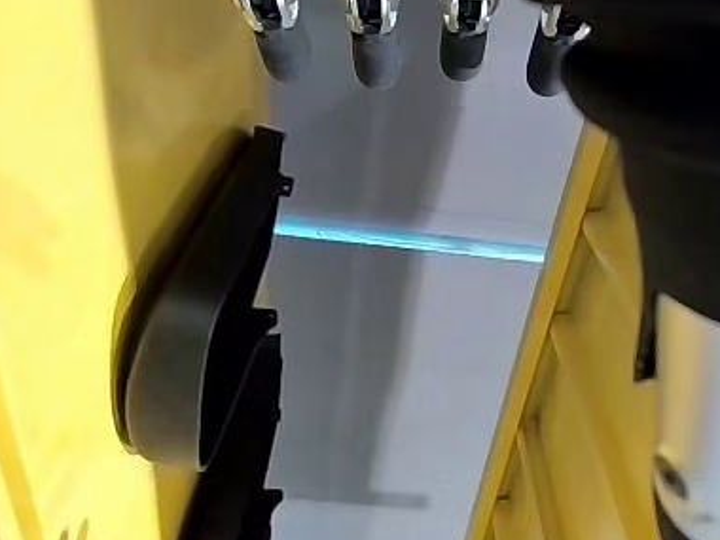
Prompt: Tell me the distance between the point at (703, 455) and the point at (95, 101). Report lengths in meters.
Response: 0.221m.

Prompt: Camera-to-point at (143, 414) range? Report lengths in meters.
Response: 0.278m.

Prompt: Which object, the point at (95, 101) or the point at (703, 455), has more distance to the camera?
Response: The point at (95, 101).

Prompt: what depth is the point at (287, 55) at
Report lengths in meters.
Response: 0.178m.

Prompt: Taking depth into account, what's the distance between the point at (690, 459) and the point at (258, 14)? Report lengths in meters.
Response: 0.143m.

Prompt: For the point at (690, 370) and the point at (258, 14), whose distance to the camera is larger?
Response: The point at (258, 14).

